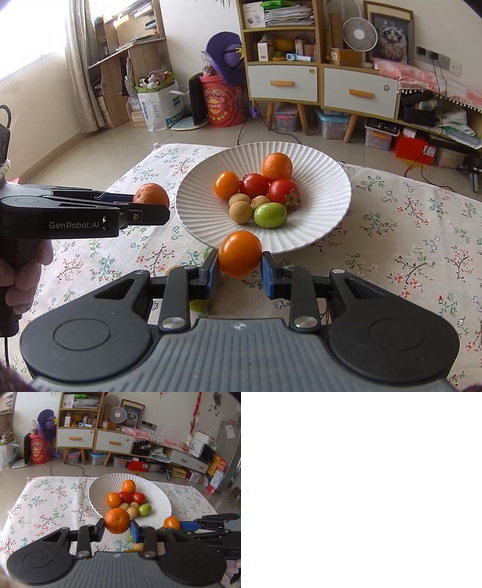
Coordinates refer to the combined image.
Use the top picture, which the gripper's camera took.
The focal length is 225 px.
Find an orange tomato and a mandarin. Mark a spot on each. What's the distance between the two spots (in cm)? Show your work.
Orange tomato: pixel (240, 253), depth ~ 12.6 cm
Mandarin: pixel (276, 167), depth ~ 27.0 cm
Offset in the image plane ~ 8.7 cm
Depth offset = 27.0 - 12.6 = 14.4 cm
Straight-line distance = sqrt(offset in the image plane**2 + depth offset**2) = sqrt(8.7**2 + 14.4**2) = 16.8 cm
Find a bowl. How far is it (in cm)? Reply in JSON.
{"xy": [325, 193], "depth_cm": 24.8}
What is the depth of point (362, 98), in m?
0.82
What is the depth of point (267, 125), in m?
1.19
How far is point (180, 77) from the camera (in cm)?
147.3
